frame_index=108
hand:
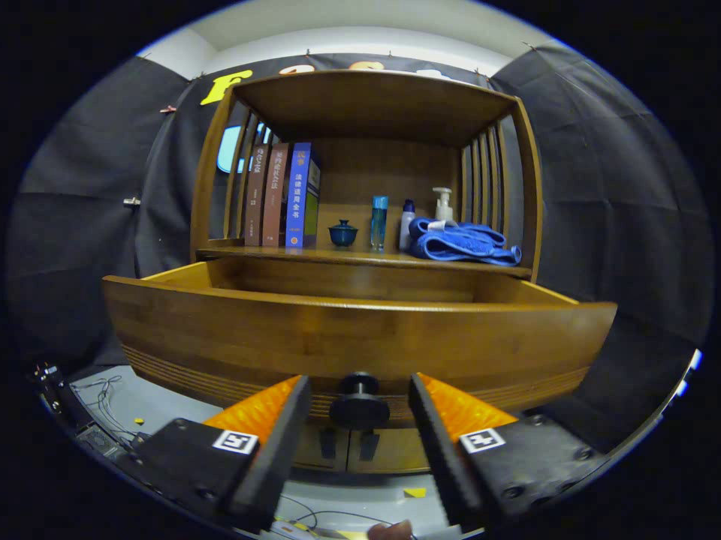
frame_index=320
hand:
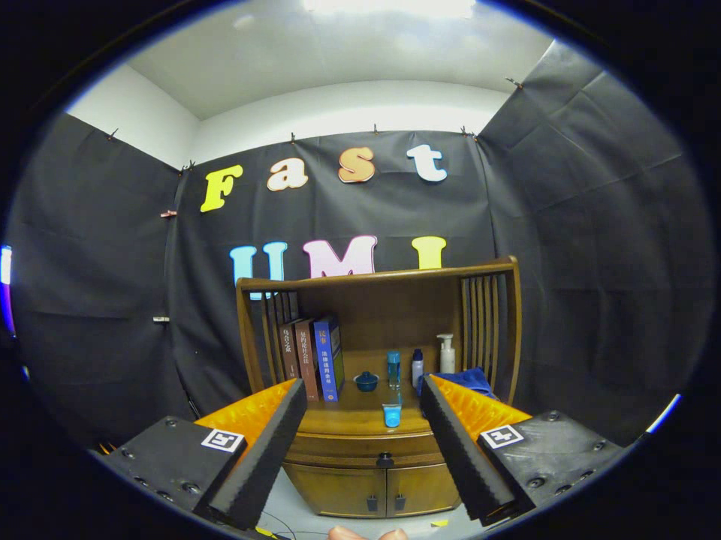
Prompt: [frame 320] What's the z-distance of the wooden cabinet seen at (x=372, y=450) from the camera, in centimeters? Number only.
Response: 39.1

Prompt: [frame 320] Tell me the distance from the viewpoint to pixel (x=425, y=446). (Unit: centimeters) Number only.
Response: 38.1

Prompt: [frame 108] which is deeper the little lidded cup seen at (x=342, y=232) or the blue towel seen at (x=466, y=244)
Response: little lidded cup

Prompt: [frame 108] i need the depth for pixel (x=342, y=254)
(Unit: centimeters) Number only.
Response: 37.9

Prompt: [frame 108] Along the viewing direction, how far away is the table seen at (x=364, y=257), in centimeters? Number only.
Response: 33.8

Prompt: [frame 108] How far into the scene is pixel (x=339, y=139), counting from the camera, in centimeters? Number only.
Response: 62.4

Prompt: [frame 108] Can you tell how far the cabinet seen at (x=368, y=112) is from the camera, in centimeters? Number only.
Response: 45.5

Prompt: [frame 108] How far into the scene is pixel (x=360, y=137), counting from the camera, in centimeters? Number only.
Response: 61.7

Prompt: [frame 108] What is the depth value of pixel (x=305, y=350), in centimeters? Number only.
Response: 15.7

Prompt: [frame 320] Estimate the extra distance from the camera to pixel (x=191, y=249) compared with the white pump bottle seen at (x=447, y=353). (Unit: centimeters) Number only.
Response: 50.0

